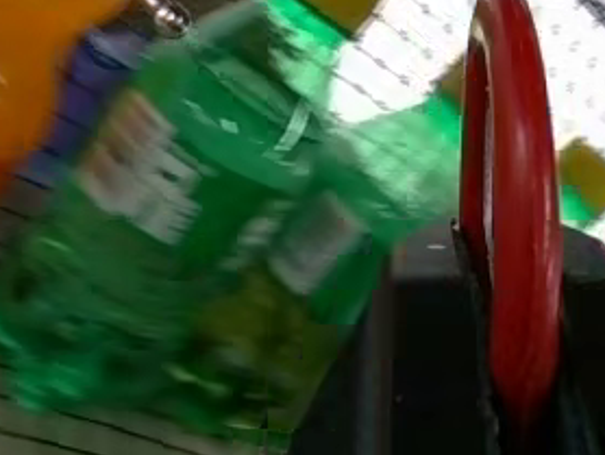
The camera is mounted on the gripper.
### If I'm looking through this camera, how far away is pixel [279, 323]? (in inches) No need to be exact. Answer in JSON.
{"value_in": 12}

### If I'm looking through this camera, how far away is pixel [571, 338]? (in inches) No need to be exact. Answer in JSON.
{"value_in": 3}

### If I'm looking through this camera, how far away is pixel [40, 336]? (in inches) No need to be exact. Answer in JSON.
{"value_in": 12}

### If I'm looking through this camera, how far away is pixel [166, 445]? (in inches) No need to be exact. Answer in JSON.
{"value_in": 12}

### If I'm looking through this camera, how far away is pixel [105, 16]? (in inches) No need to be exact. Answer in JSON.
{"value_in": 9}

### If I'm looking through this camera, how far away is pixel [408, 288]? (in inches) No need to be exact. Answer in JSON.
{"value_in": 3}

